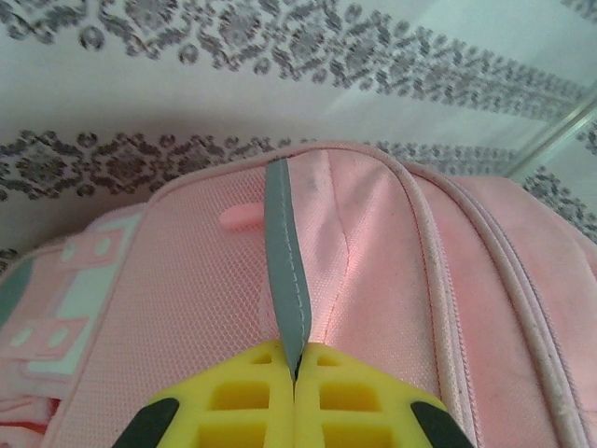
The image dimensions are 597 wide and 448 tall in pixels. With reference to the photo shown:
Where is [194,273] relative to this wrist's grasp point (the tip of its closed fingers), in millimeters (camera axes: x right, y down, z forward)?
(-38, -17, 45)

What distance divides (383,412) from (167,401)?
37mm

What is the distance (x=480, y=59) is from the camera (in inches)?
15.94

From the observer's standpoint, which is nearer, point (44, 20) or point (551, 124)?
point (44, 20)

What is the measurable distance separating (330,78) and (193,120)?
128 millimetres

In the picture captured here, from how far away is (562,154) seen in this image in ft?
2.141

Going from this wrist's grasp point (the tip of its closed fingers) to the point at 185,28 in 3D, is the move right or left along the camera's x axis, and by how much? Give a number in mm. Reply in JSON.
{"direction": "left", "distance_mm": 70}

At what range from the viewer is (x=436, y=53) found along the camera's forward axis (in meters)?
0.364

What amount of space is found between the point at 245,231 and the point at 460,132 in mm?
484

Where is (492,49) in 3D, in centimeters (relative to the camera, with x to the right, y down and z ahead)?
(22.2, -19.6, 40.2)

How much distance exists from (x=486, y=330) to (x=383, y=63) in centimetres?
28.2

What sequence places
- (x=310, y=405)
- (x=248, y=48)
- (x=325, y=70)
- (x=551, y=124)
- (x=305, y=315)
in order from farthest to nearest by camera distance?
(x=551, y=124)
(x=325, y=70)
(x=248, y=48)
(x=305, y=315)
(x=310, y=405)

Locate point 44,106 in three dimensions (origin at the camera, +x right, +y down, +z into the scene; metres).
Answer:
(-0.161, -0.078, 0.236)

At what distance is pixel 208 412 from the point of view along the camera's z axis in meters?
0.060

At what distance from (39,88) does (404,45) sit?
29.5 cm

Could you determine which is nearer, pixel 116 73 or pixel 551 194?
pixel 116 73

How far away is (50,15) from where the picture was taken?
198 mm

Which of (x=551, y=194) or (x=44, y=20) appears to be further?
(x=551, y=194)

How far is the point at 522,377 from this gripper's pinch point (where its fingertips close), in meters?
0.090

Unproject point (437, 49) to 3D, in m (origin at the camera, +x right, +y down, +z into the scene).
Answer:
(0.143, -0.176, 0.360)

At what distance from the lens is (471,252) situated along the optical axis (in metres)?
0.157

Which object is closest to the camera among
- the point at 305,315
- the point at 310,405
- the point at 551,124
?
the point at 310,405

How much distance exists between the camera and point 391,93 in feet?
1.265

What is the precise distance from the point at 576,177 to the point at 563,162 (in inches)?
1.32

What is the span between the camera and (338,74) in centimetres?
32.9

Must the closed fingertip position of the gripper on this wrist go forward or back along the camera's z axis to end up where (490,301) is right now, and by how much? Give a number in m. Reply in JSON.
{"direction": "forward", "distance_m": 0.051}

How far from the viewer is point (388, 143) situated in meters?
0.462
